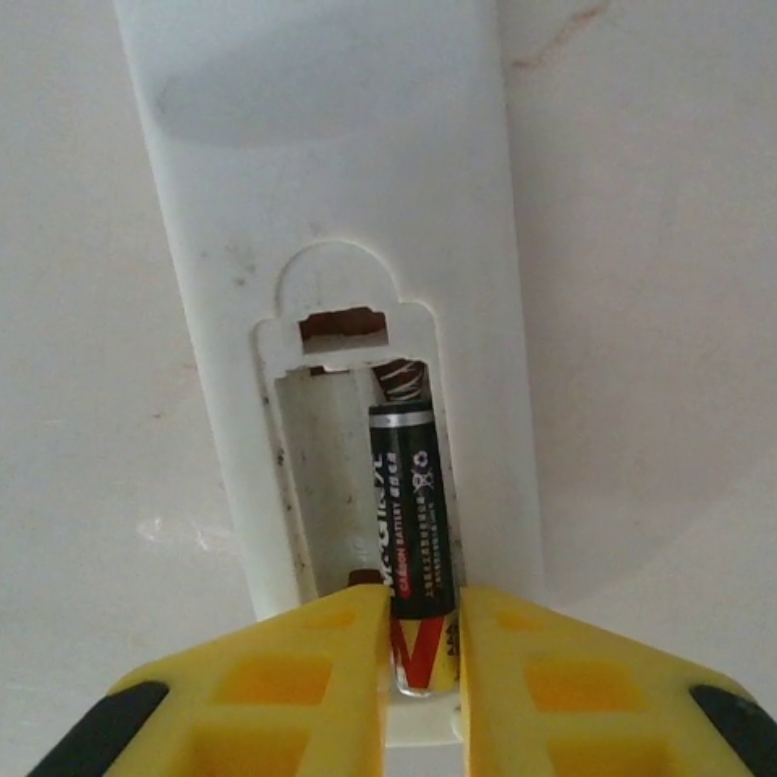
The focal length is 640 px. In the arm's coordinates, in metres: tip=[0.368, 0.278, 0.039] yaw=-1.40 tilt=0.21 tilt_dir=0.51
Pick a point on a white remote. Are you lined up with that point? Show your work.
White remote: at (340, 211)
Going straight down, the gripper lands at: (426, 615)
Error right in the picture ≈ -0.011 m
Error up in the picture ≈ 0.058 m
Picture right, in the arm's axes = (cos(yaw), sin(yaw)) = (cos(-1.40), sin(-1.40)) = (0.170, -0.985)
Picture up, in the arm's axes = (-sin(yaw), cos(yaw)) = (0.985, 0.170)
Move = error right * picture right + error up * picture up = -0.011 * (0.170, -0.985) + 0.058 * (0.985, 0.170) = (0.055, 0.021) m
New position = tip + move = (0.368, 0.278) + (0.055, 0.021) = (0.423, 0.299) m
Distance to move = sqrt(0.055^2 + 0.021^2) = 0.059 m
Lined up (within 0.02 m)? 0.059 >= 0.02, so no
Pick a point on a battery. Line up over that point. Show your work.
Battery: at (413, 518)
Going straight down, the gripper lands at: (426, 615)
Error right in the picture ≈ -0.002 m
Error up in the picture ≈ 0.016 m
Picture right, in the arm's axes = (cos(yaw), sin(yaw)) = (cos(-1.40), sin(-1.40)) = (0.170, -0.985)
Picture up, in the arm's axes = (-sin(yaw), cos(yaw)) = (0.985, 0.170)
Move = error right * picture right + error up * picture up = -0.002 * (0.170, -0.985) + 0.016 * (0.985, 0.170) = (0.015, 0.005) m
New position = tip + move = (0.368, 0.278) + (0.015, 0.005) = (0.383, 0.283) m
Distance to move = sqrt(0.015^2 + 0.005^2) = 0.016 m
Lined up before the move (within 0.02 m)? 0.016 < 0.02, so yes
